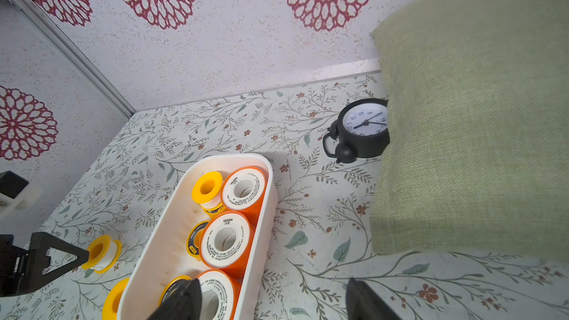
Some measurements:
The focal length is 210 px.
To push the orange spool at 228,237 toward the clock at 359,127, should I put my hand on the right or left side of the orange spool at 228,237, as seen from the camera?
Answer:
left
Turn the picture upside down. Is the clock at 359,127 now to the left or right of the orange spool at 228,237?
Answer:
left
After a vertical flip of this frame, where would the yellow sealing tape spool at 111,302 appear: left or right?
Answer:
left
